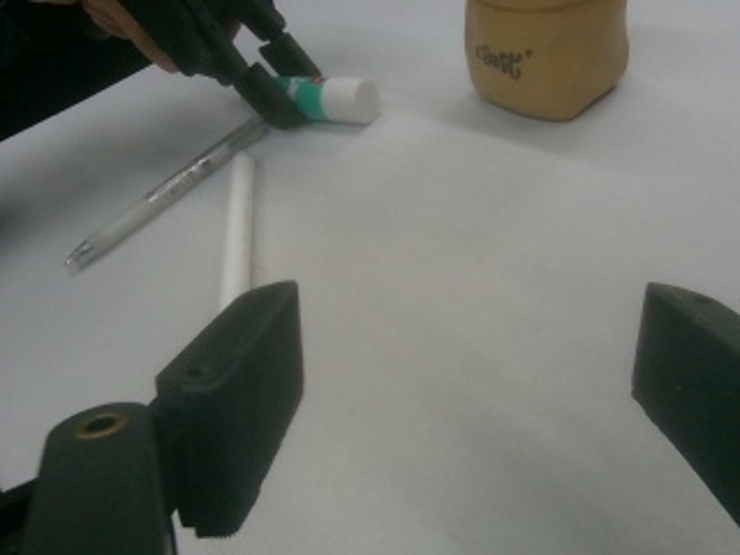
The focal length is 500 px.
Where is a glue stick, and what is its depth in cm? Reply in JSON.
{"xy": [331, 100], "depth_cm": 29.7}
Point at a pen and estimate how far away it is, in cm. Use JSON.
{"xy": [163, 193], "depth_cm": 29.3}
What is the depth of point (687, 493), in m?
0.136
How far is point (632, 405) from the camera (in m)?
0.155
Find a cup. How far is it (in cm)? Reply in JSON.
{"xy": [546, 54], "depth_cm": 23.5}
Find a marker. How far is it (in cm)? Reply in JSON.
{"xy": [239, 232], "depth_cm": 25.0}
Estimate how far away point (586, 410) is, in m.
0.158
